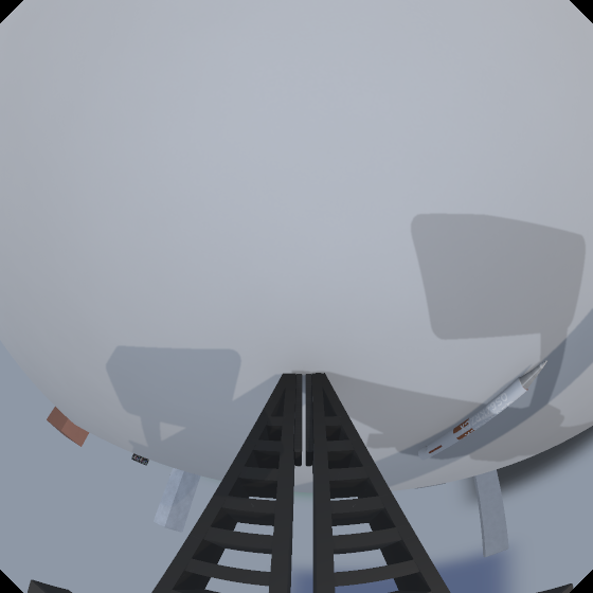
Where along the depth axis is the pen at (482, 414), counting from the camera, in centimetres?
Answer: Roughly 8.9 centimetres
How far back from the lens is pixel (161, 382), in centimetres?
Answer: Roughly 11.1 centimetres
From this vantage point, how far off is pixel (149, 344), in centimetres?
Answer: Roughly 9.4 centimetres
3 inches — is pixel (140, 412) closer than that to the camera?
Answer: No
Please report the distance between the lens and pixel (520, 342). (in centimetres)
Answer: Roughly 6.8 centimetres
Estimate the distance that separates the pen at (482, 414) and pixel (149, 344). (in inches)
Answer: Roughly 6.2 inches
